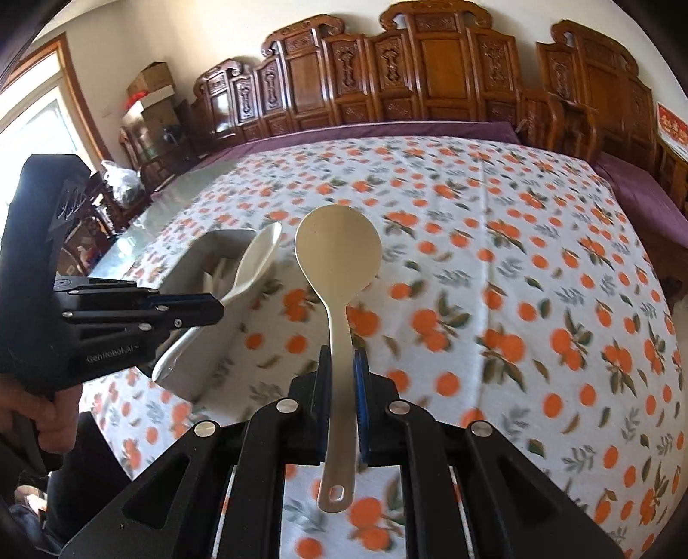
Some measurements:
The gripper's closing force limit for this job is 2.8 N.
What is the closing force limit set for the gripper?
2.8 N
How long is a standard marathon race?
A standard marathon is about 42.2 kilometres long.
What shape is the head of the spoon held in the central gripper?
A rounded oval
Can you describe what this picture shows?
A black gripper holds a cream-coloured spoon over a table covered with an orange fruit-patterned cloth, with a grey container, a second hand-held gripper and carved wooden seating also in view.
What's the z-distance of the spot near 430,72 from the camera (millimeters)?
836 mm
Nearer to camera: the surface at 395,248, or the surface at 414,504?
The surface at 414,504
